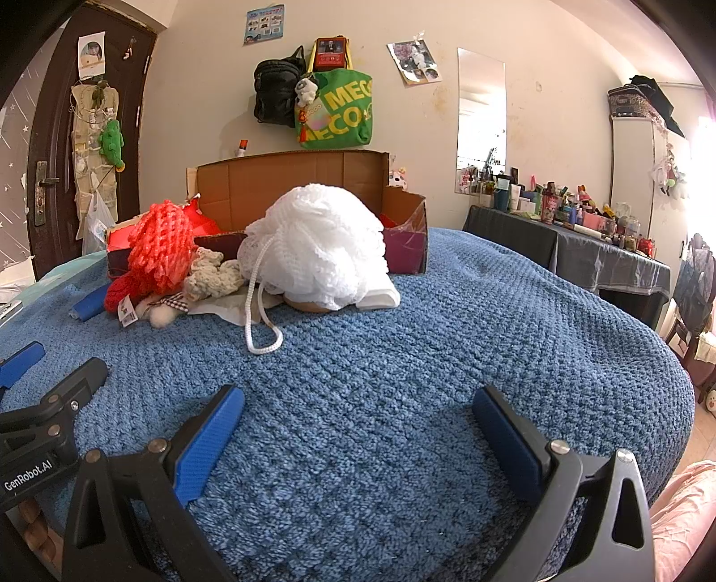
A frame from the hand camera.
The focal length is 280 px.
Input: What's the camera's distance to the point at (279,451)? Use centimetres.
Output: It's 8.2 cm away.
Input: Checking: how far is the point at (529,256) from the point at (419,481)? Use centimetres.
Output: Somewhere around 96.3 cm.
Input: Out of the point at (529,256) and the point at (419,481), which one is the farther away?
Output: Farther: the point at (529,256)
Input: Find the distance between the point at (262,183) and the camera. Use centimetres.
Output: Roughly 42.1 cm from the viewpoint.
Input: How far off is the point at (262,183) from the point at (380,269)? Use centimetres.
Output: Approximately 36.3 cm.
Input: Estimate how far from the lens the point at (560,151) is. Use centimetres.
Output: Around 110.6 cm.
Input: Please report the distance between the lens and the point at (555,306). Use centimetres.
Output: Estimated at 19.4 cm.
